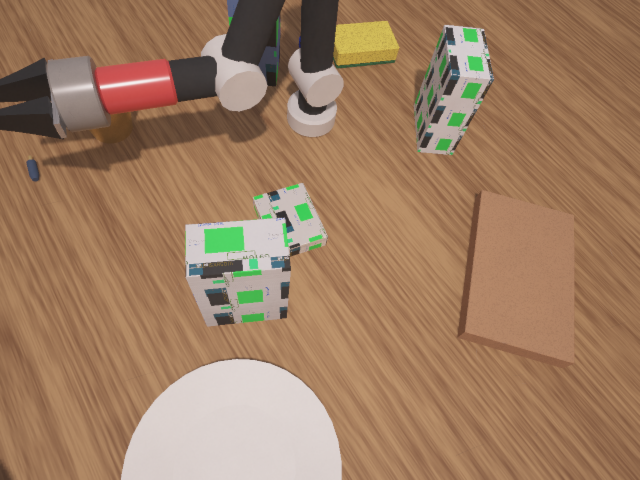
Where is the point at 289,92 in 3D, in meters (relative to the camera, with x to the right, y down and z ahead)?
(-0.051, -0.247, 0.759)

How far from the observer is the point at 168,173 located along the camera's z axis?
66.3 centimetres

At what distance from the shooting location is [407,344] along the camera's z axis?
1.893 feet

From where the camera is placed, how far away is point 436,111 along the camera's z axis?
2.112 feet

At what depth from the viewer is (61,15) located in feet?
2.61

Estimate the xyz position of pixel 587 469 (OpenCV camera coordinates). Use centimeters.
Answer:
(31.1, 26.7, 52.8)

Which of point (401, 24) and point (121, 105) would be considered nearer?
point (121, 105)

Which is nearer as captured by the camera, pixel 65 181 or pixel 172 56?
pixel 65 181

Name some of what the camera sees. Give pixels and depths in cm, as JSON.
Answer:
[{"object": "box", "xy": [296, 217], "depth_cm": 61.8}]

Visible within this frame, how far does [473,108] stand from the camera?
2.086 ft

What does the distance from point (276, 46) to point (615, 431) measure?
27.28 inches

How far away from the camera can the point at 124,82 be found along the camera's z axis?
19.01 inches

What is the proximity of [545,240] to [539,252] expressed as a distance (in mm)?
23

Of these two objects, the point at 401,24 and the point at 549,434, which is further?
the point at 401,24

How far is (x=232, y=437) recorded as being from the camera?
19.90 inches

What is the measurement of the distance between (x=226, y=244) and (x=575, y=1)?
3.126 ft

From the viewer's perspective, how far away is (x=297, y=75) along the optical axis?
642 mm

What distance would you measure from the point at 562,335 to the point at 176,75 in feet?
1.83
